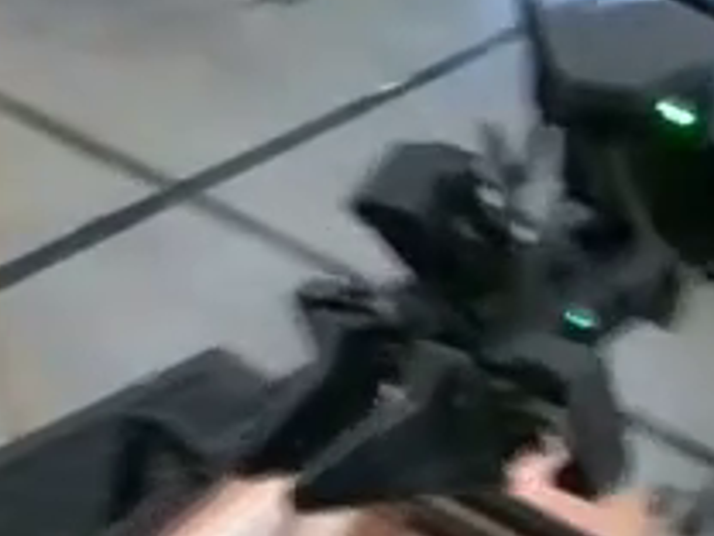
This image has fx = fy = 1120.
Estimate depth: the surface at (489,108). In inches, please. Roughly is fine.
166
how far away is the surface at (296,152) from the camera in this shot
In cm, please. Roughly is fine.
348
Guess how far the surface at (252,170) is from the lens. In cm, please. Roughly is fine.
328
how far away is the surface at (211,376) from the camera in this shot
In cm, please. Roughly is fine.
136
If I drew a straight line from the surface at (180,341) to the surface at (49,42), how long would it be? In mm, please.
1707
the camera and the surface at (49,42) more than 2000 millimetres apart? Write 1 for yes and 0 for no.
1
